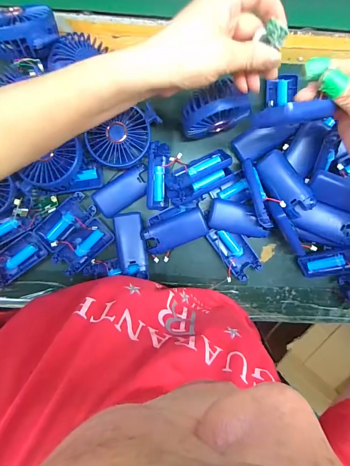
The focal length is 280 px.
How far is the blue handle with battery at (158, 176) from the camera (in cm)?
41.3
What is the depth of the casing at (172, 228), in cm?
42.3
